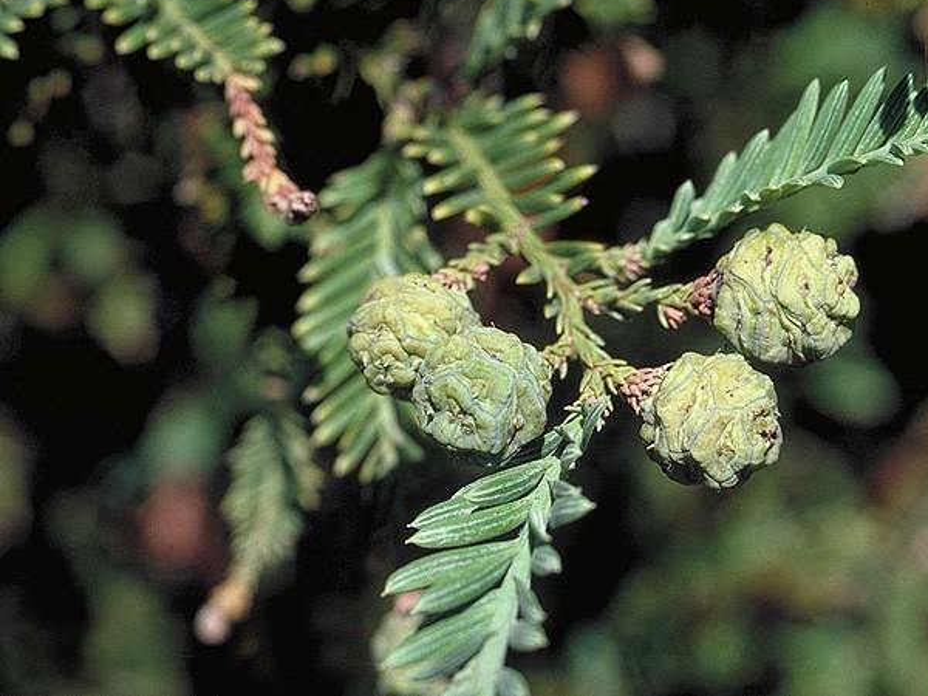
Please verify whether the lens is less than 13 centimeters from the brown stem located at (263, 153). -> No.
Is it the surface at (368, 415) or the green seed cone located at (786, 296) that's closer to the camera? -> green seed cone located at (786, 296)
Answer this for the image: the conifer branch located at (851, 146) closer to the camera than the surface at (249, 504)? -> Yes.
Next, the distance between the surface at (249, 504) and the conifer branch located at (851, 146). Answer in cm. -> 15.8
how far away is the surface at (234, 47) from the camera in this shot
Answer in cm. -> 32.6
